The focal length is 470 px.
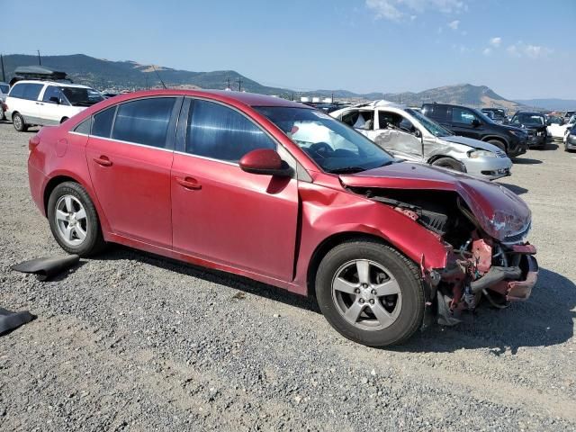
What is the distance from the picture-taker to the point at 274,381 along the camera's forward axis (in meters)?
2.87

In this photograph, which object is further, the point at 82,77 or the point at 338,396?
the point at 82,77

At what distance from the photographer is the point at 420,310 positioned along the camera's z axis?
9.94 ft

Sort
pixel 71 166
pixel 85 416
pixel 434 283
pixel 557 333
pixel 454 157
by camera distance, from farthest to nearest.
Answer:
pixel 454 157
pixel 71 166
pixel 557 333
pixel 434 283
pixel 85 416

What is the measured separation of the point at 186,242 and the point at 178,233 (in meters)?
0.10

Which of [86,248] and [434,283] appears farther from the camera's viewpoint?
[86,248]

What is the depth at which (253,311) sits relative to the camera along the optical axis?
148 inches

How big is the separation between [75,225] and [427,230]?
3330 millimetres

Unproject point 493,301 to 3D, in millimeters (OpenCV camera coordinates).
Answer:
(1454, 608, 3322)

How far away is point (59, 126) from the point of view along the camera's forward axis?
470 cm

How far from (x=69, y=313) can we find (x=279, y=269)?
5.36 ft

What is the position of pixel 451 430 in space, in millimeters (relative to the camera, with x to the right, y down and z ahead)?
(873, 1147, 2510)

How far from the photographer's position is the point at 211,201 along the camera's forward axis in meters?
3.63

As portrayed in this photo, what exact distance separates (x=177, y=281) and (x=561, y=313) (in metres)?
3.33

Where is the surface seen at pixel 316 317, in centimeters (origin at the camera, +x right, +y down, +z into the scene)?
(22, 80, 373)

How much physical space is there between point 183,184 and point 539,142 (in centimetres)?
2192

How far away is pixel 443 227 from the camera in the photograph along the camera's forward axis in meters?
3.35

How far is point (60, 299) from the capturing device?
3.79 metres

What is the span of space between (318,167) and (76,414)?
2.13 meters

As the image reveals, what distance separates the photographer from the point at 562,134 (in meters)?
26.9

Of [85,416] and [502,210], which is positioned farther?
[502,210]

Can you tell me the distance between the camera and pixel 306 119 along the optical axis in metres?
4.09

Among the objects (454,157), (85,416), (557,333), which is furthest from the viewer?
(454,157)
